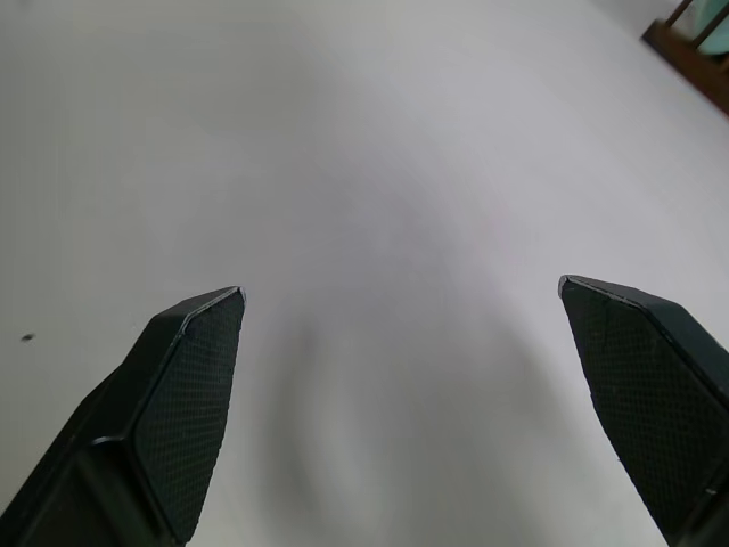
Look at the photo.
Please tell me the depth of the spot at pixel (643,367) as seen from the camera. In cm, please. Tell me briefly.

Close to 7.2cm.

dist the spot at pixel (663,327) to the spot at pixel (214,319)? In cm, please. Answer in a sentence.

It comes to 7.5cm.

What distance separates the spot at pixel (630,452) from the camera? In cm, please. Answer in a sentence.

The depth is 7.6cm.

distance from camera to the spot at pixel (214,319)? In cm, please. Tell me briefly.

8.3cm from the camera.

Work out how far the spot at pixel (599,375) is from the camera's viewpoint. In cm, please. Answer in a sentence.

The depth is 8.6cm.

